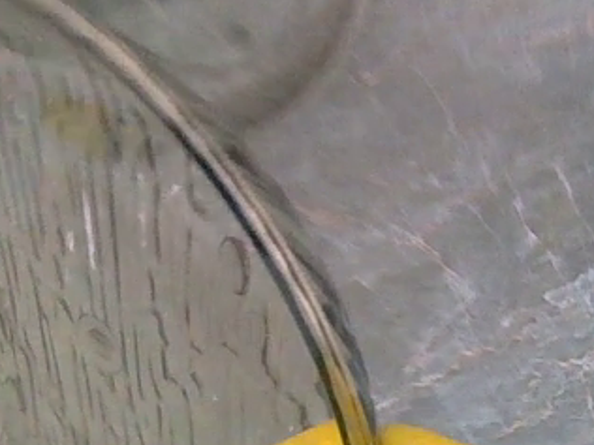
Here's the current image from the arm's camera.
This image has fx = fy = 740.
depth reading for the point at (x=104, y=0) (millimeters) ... 248
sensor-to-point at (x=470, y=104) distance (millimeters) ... 210
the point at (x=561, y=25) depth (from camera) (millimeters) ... 196
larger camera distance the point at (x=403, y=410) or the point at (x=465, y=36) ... point at (x=403, y=410)
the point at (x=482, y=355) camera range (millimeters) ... 224
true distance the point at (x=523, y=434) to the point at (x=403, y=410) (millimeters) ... 39
